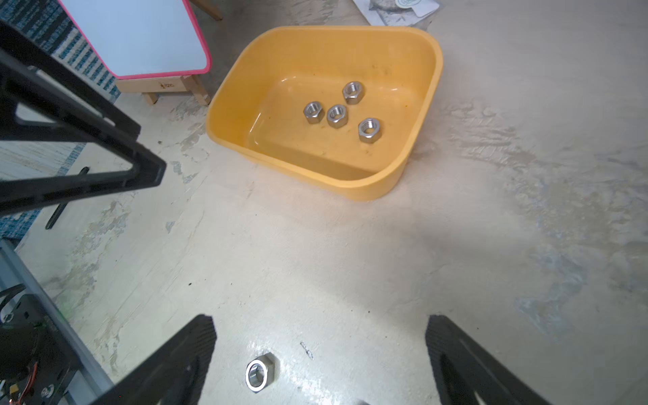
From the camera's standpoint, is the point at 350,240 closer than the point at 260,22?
Yes

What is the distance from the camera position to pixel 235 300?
25.8cm

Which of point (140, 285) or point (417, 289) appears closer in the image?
point (417, 289)

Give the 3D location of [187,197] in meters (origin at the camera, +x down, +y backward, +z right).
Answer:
(-0.004, -0.342, -0.200)

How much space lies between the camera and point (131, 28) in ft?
1.154

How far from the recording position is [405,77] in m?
0.258

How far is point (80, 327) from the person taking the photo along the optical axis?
0.322 m

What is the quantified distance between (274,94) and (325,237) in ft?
0.746

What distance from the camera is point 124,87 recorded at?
42.5 cm

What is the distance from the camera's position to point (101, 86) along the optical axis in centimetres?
55.3

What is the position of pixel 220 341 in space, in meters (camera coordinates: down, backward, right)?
(0.142, -0.247, -0.109)

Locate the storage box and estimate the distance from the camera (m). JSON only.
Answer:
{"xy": [368, 186], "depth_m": 0.182}

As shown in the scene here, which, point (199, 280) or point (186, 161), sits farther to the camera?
point (186, 161)

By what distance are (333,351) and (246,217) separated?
0.173 meters

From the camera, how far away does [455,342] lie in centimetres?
7.8

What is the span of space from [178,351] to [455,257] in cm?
20.8

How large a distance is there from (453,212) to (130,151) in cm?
24.7

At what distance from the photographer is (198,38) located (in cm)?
31.1
